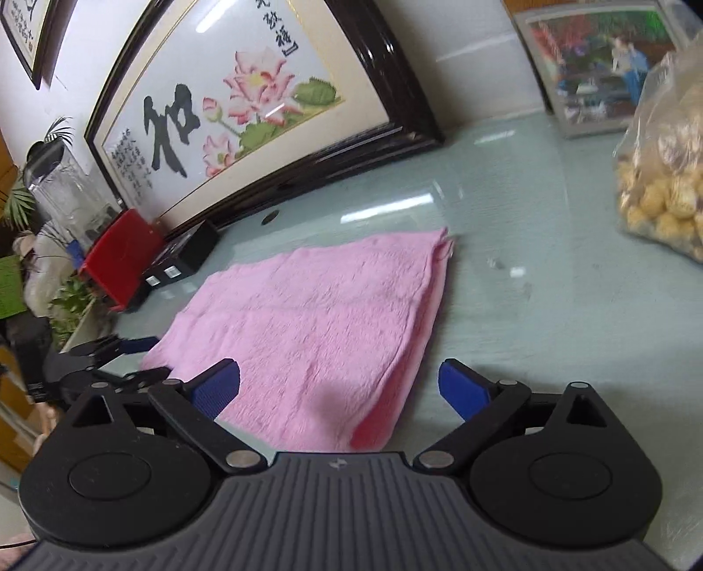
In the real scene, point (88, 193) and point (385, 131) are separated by 679 millimetres, point to point.
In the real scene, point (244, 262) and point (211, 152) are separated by 243 millimetres, point to point.
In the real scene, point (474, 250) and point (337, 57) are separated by 287 millimetres, point to point.
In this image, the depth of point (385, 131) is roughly 352 millimetres.
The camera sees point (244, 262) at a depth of 427 millimetres.
